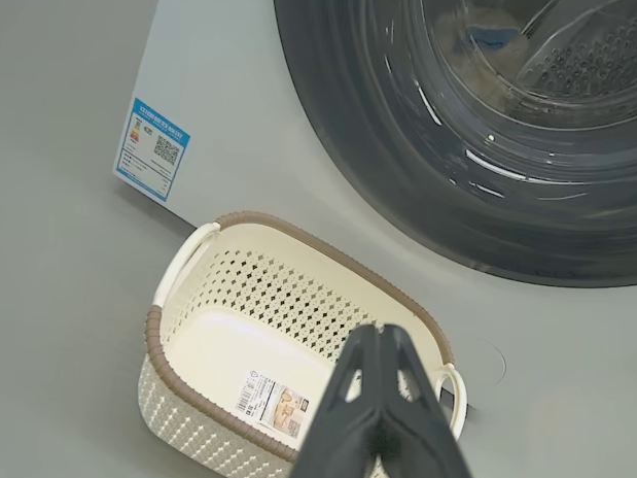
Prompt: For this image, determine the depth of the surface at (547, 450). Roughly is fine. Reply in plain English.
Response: The distance from the camera to the surface at (547, 450) is 28 inches.

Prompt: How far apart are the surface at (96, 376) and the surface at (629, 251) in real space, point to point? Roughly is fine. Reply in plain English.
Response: Going straight from the surface at (96, 376) to the surface at (629, 251) covers 20 inches.

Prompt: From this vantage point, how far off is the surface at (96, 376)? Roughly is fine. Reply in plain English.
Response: The z-distance from the camera to the surface at (96, 376) is 19 inches.

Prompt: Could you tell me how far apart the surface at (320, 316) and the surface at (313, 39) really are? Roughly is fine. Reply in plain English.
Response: The vector from the surface at (320, 316) to the surface at (313, 39) has a length of 12 inches.

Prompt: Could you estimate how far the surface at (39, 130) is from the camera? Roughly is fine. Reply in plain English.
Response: The camera sees the surface at (39, 130) at a depth of 26 inches.

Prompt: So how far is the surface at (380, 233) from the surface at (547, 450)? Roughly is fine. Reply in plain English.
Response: Straight-line distance, the surface at (380, 233) to the surface at (547, 450): 18 inches.

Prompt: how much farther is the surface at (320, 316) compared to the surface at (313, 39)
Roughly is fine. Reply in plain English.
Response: The front-to-back separation from the surface at (313, 39) back to the surface at (320, 316) is 6 inches.

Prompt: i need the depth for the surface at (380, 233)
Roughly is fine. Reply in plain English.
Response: From the viewpoint of this photo, the surface at (380, 233) is 21 inches away.

